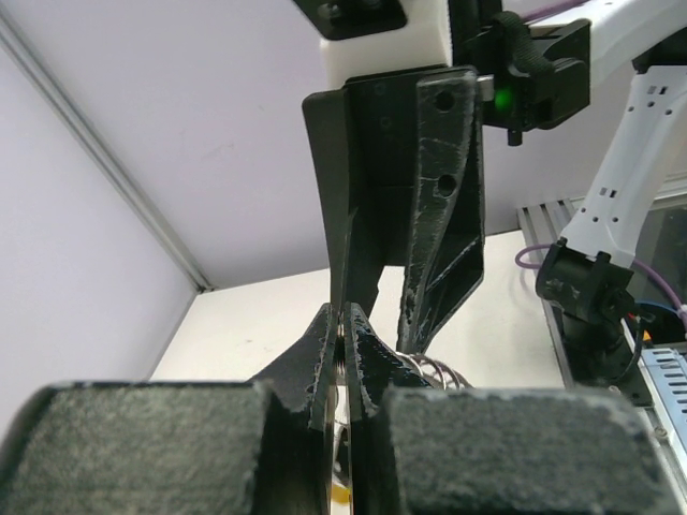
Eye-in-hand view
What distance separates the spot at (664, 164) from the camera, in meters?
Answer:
approx. 0.400 m
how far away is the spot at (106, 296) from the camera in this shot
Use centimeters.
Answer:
approx. 78.0 cm
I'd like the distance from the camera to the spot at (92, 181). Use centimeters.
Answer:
approx. 79.7 cm
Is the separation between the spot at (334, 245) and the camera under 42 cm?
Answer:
yes
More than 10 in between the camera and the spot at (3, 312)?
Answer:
yes
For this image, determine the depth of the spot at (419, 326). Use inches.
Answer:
approx. 6.9 in
